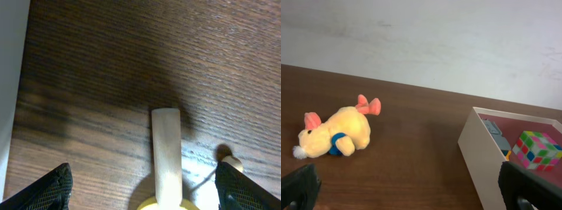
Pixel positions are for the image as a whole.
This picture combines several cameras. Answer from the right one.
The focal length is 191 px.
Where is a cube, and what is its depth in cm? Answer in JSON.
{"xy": [537, 149], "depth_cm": 36.0}
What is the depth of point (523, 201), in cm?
8.3
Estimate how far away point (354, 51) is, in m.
0.56
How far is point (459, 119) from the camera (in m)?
0.50
